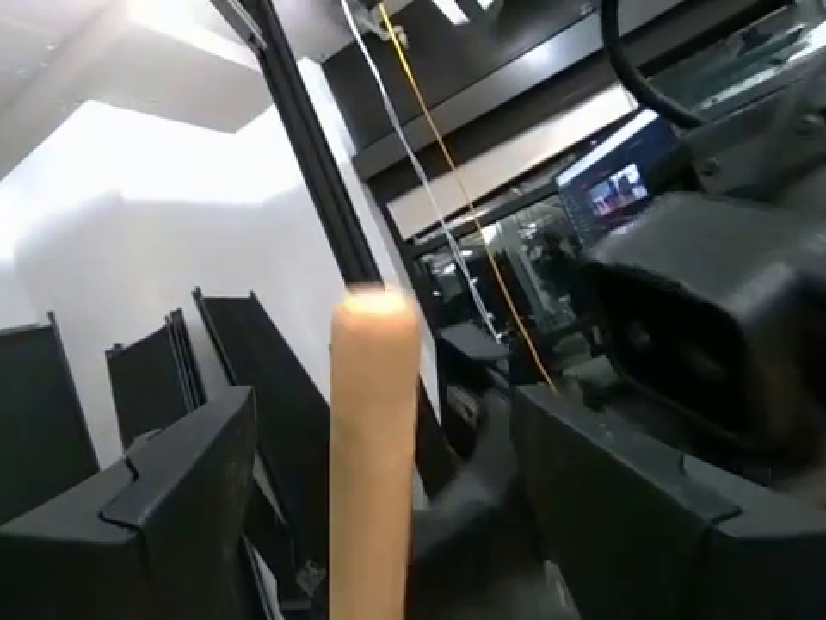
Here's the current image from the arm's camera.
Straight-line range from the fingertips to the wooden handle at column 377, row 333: 1.8 cm.
